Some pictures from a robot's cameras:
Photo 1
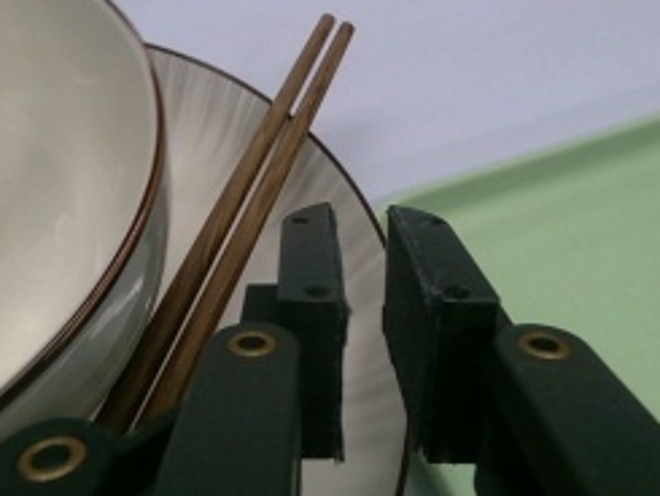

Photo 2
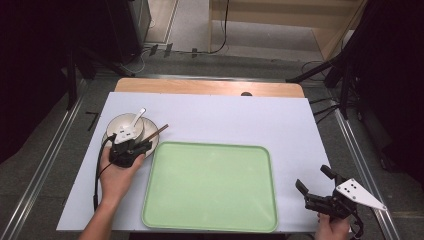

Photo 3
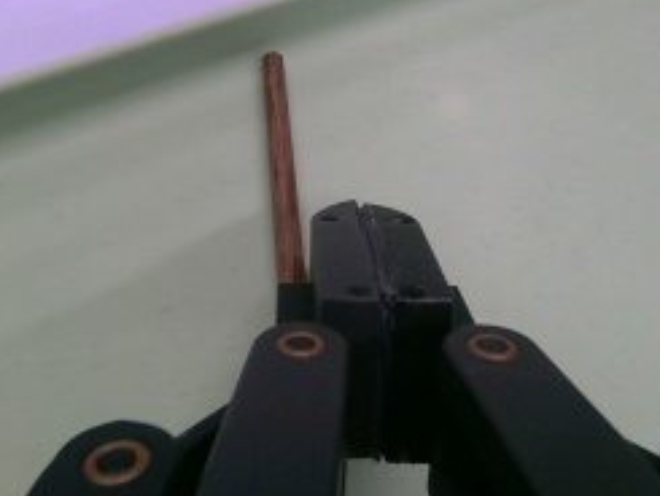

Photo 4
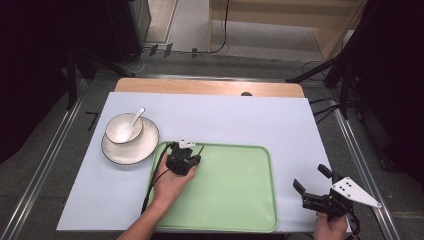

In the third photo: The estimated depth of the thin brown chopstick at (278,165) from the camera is 12 centimetres.
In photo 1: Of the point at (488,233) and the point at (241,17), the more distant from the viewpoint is the point at (241,17).
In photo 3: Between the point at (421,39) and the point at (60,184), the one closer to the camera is the point at (60,184).
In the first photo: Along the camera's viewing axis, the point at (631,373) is 16 centimetres out.
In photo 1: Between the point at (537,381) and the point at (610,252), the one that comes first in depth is the point at (537,381).
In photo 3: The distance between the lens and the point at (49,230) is 10 centimetres.
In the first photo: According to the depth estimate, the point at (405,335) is 9 centimetres from the camera.
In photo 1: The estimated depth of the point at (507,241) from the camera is 18 centimetres.
